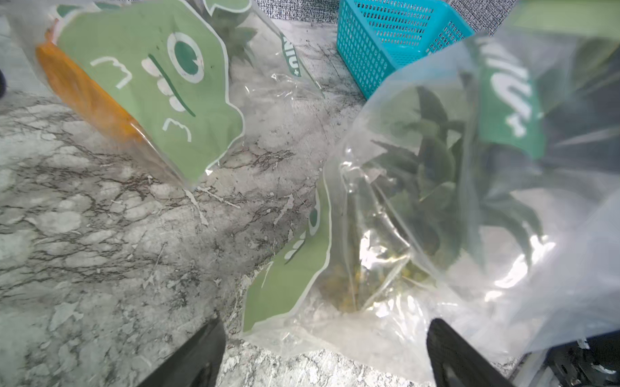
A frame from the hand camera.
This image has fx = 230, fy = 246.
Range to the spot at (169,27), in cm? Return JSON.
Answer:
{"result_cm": 24.2}
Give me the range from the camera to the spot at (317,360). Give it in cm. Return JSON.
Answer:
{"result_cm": 23.0}
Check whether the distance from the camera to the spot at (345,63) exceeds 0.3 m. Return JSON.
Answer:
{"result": true}
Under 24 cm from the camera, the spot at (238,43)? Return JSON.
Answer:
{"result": false}
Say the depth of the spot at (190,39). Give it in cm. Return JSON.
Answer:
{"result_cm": 25.5}
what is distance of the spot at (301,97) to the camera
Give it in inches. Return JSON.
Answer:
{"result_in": 15.6}
